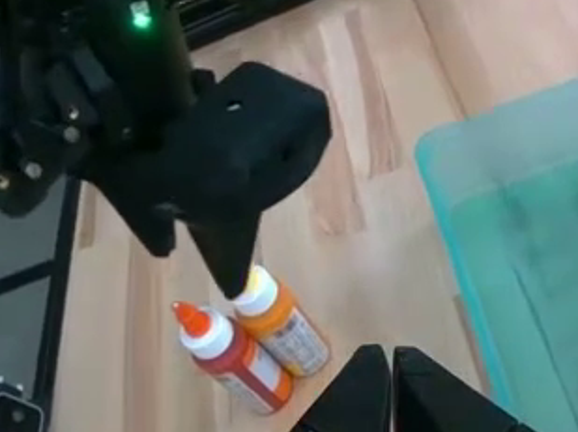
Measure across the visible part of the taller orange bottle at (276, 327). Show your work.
Actual size ≈ 3.2 cm
Edges: (260, 344), (298, 305)
Size in pixels = √((298 - 260)² + (344 - 305)²) = 54 px
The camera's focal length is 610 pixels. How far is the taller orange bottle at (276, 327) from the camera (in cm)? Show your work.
Distance from the camera = focal length × actual size / size in pixels = 610 × 3.2 / 54 = 36.1 cm
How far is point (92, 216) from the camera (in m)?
0.584
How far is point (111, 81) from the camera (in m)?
0.237
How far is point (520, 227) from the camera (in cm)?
42.2
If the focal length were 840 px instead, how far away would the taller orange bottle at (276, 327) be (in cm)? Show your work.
Distance from the camera = focal length × actual size / size in pixels = 840 × 3.2 / 54 = 49.8 cm
